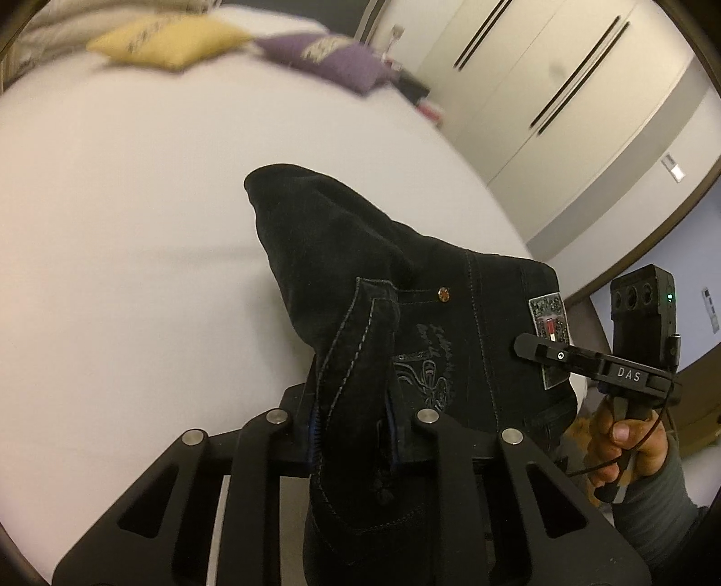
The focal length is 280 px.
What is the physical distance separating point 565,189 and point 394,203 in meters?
1.420

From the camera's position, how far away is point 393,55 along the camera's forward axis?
171.2cm

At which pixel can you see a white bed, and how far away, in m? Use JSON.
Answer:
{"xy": [124, 216], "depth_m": 0.195}

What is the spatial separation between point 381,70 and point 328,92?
0.328 meters

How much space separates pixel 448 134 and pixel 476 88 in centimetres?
44.6

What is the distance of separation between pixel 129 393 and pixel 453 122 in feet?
7.400

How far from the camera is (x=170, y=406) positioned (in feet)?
0.479

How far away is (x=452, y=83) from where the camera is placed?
1648mm

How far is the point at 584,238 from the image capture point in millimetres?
1332

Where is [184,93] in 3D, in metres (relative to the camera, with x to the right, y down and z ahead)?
(-0.328, -0.377, 0.346)

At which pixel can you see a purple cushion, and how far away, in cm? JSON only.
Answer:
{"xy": [333, 58], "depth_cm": 62.7}

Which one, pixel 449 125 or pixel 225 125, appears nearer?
pixel 225 125

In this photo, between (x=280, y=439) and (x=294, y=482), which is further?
(x=294, y=482)

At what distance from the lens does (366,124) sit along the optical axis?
53.2 centimetres

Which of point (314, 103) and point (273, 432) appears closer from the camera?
point (273, 432)

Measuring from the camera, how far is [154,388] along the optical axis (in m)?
0.146

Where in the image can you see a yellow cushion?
[170, 40]

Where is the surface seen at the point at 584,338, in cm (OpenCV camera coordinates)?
(173.5, 35.0, 163.7)

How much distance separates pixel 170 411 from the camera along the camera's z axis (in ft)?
0.473

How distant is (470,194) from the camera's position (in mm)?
562
